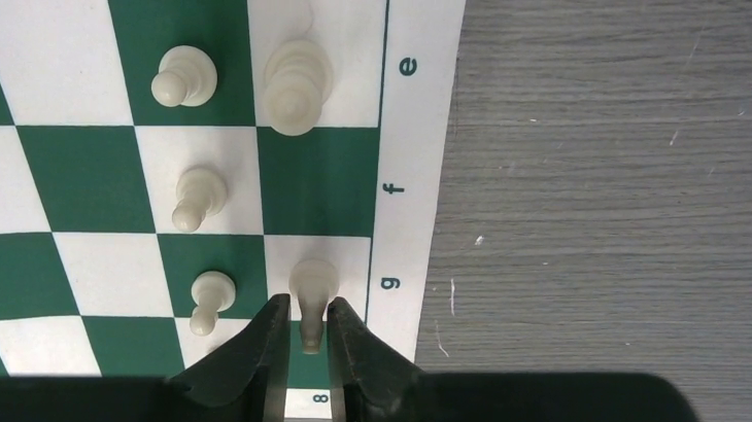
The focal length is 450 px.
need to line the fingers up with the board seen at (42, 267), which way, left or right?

left

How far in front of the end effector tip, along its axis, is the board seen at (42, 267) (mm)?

17

